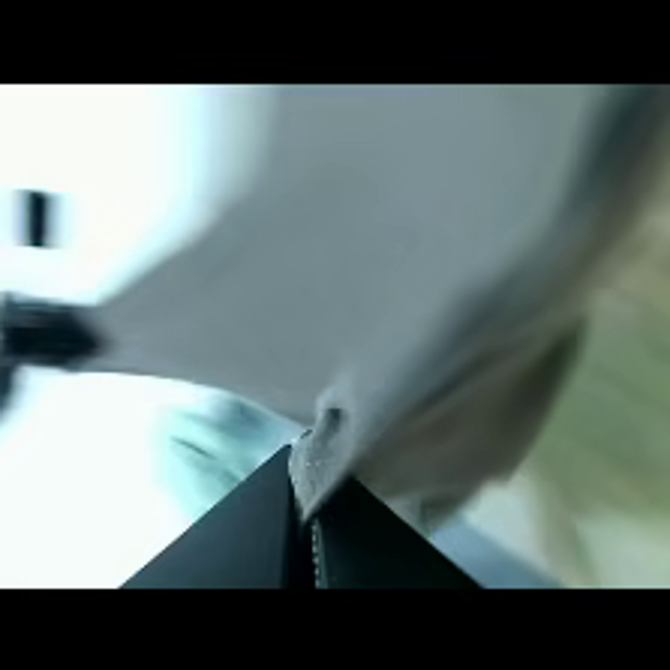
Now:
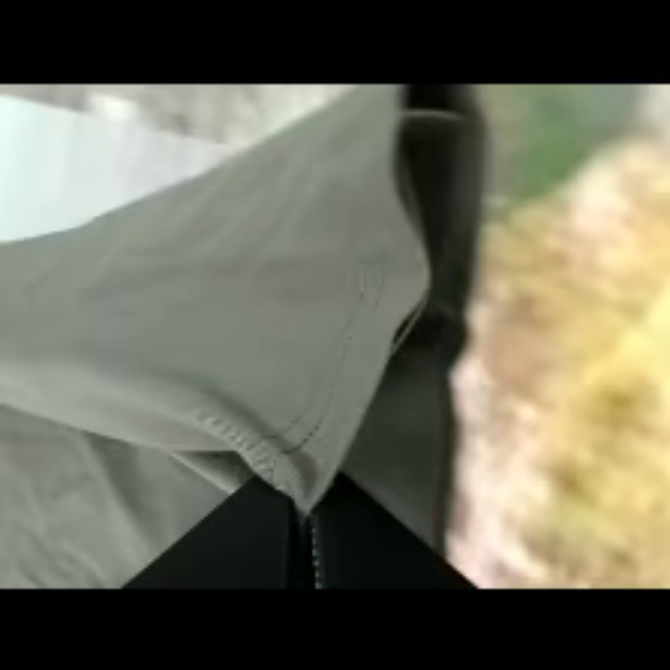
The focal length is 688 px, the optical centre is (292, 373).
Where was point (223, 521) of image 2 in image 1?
on the gripper
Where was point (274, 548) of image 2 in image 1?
on the gripper
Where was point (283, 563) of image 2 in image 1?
on the gripper
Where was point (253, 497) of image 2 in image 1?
on the gripper
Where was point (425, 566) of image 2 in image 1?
on the gripper
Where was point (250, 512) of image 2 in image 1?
on the gripper
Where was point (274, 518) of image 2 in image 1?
on the gripper
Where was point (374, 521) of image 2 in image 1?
on the gripper
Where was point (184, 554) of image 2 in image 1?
on the gripper
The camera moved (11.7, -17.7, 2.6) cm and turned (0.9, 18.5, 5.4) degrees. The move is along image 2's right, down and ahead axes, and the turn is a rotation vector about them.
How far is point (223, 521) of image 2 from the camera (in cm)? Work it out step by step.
Match in image 1: it moves with the camera, so can't triangulate
Depth by eye ≈ 14.6 cm
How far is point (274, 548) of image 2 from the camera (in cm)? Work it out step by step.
Match in image 1: it moves with the camera, so can't triangulate
Depth by eye ≈ 13.5 cm
